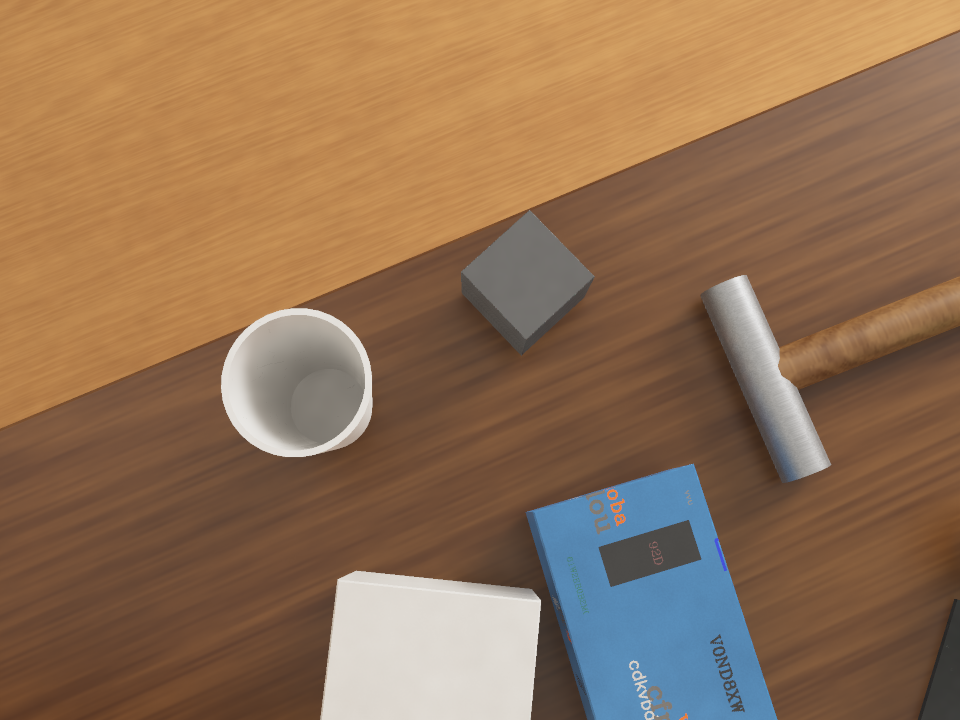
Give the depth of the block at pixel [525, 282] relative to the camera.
49.1cm
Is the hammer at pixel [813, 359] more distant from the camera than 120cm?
no
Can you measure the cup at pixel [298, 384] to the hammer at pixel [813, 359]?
27.6cm
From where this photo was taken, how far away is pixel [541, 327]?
49.4cm
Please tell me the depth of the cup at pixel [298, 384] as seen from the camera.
52.6cm
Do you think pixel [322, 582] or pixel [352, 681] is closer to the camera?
pixel [352, 681]
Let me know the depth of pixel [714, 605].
45.2cm
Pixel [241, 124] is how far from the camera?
134.6cm
